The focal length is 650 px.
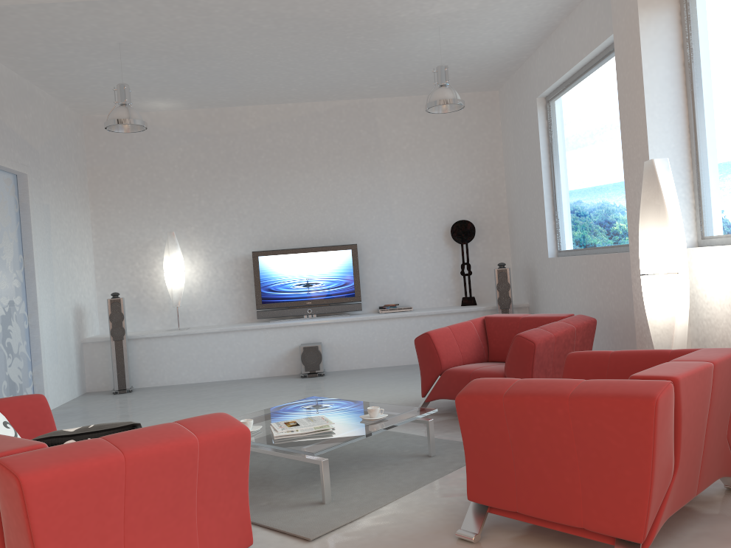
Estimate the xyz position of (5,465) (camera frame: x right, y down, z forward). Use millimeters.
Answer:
(-1076, 571, 1961)

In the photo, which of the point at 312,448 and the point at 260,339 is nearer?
the point at 312,448

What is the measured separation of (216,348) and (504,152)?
14.9 feet

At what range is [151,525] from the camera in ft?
7.52

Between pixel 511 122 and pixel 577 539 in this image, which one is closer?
pixel 577 539

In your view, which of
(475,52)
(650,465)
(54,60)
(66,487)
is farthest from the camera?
(475,52)

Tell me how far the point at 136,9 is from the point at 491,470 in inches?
182

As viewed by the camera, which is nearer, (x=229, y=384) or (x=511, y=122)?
(x=229, y=384)

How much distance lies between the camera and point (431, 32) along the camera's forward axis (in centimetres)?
644

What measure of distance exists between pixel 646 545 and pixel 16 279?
622cm

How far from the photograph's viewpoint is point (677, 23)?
455 centimetres

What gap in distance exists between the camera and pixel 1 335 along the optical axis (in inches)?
243

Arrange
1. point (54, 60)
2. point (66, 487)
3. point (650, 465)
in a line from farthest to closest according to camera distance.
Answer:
point (54, 60) > point (650, 465) > point (66, 487)

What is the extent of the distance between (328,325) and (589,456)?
18.8 feet

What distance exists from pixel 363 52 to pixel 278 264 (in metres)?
2.91

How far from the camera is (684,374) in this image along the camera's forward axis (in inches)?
97.1

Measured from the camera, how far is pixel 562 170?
7.07 m

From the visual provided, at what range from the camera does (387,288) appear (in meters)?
8.75

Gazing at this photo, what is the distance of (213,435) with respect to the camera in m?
2.48

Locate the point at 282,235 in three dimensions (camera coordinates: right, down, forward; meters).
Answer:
(-1.10, -0.51, 8.67)

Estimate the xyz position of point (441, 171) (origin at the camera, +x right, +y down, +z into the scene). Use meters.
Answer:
(1.02, -1.38, 8.79)

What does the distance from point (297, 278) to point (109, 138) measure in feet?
10.1

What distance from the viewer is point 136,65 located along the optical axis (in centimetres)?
673
